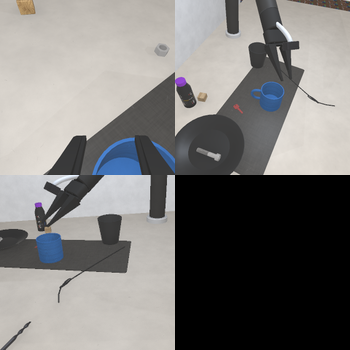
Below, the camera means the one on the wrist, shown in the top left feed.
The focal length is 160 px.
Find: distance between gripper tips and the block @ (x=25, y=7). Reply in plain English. The distance separating the block @ (x=25, y=7) from the fingertips is 39.2 cm.
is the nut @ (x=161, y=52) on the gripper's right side yes
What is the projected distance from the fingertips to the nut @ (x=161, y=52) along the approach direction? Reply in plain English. The remaining forward travel before the fingers are even with the nut @ (x=161, y=52) is 26.3 cm.
